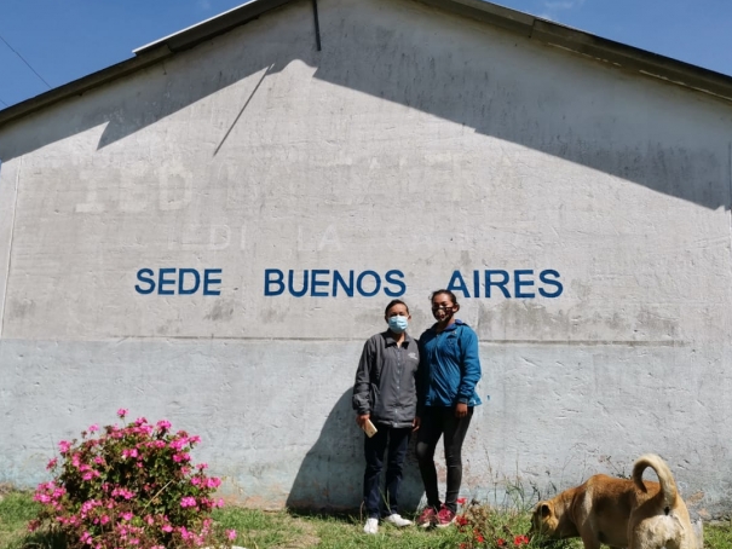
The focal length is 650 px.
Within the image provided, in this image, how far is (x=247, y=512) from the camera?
225 inches

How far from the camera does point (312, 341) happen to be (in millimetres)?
6002

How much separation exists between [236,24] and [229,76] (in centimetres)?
53

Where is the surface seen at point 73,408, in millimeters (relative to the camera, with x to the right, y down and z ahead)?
(-2850, 1302, 6306)

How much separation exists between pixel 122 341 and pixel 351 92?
10.8 ft

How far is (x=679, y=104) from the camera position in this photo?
579 centimetres

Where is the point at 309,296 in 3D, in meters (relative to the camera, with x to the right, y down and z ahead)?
(-0.53, 0.21, 6.08)

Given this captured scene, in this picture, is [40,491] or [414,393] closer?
[40,491]

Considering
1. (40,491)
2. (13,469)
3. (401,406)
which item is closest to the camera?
(40,491)

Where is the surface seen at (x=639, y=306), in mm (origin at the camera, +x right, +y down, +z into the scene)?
(2330, 274, 5620)

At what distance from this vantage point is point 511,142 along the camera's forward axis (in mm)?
6018

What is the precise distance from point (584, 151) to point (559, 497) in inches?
127

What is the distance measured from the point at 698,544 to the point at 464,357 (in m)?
2.09

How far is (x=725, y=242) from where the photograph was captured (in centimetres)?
558

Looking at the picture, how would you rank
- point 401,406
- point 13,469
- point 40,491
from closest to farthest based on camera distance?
1. point 40,491
2. point 401,406
3. point 13,469

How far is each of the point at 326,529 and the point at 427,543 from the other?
92 cm

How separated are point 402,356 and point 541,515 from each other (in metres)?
1.84

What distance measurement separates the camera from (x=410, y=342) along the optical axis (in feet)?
18.2

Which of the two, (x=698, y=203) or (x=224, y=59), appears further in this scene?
(x=224, y=59)

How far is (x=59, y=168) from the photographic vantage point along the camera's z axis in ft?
22.1

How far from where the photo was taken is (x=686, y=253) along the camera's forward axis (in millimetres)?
5621

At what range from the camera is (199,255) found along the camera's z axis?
6.34 metres

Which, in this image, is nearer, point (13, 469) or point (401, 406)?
point (401, 406)
